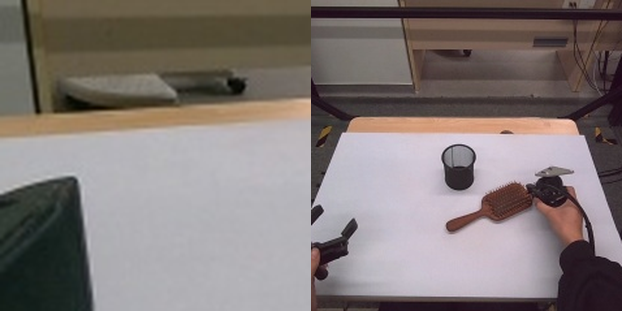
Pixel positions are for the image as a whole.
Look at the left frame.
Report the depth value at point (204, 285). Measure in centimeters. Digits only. 30.9
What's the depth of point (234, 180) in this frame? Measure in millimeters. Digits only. 405
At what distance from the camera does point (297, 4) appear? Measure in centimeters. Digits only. 150.9
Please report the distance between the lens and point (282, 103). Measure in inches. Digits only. 22.5
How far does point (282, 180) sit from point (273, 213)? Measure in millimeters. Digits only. 41
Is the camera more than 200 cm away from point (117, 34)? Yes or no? no
